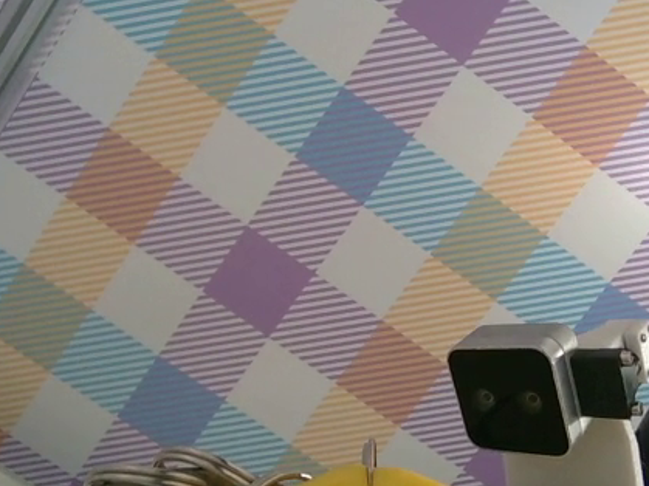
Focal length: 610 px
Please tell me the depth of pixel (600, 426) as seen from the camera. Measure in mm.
202mm.
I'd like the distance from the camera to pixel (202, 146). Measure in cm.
65.2cm.
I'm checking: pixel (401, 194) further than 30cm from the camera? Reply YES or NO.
YES.
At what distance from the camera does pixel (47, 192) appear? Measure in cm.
66.9cm.
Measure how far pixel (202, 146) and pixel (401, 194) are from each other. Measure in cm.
21.5cm.
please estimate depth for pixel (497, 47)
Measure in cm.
61.6cm.
